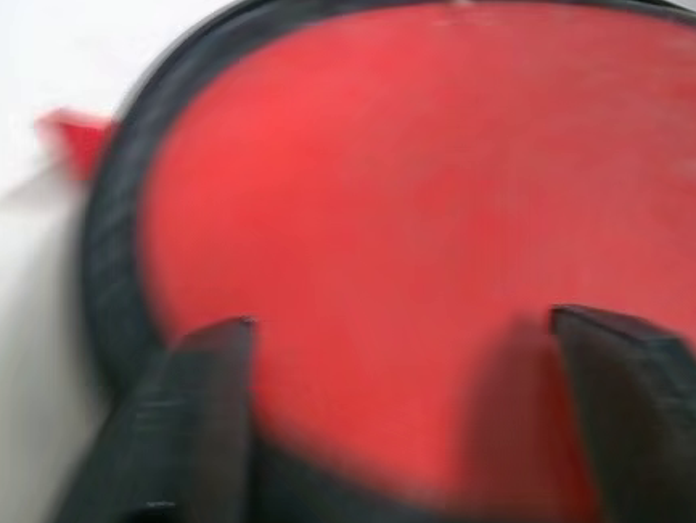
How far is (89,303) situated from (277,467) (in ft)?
0.15

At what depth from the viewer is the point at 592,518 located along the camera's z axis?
89 millimetres

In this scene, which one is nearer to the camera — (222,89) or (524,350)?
(524,350)

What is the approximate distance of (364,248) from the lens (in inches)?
4.64

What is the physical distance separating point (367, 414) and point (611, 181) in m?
0.07

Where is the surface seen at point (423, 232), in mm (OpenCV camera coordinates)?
(14, -5, 121)

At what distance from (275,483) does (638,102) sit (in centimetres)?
11.8

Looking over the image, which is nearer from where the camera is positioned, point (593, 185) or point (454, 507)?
point (454, 507)

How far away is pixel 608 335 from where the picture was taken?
88mm

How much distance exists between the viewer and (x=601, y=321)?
94mm

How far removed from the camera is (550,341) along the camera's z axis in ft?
0.36

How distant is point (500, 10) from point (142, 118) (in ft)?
0.32

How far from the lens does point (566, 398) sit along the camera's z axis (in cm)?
10.2

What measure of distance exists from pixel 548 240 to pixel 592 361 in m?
0.04

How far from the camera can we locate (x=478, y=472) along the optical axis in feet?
0.31

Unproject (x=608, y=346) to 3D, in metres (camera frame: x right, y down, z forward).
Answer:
(0.035, 0.012, 0.086)

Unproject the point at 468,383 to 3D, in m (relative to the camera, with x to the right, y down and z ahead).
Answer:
(0.019, 0.020, 0.103)

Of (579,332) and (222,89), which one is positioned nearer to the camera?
(579,332)

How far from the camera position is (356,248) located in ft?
0.39

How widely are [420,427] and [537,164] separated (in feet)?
0.21

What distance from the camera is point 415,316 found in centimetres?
11.0
